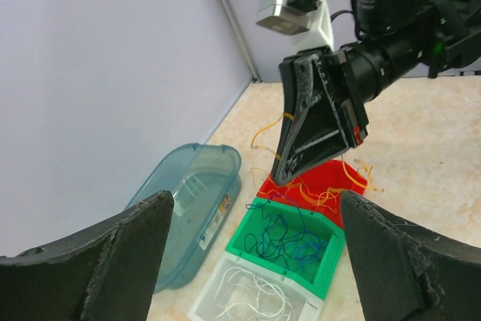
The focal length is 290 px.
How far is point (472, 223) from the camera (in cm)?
46.9
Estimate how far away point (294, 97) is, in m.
0.279
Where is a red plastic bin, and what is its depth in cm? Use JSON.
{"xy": [326, 176], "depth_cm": 59.3}
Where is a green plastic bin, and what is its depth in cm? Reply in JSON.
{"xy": [318, 274], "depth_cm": 46.3}
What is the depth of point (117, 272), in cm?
9.1
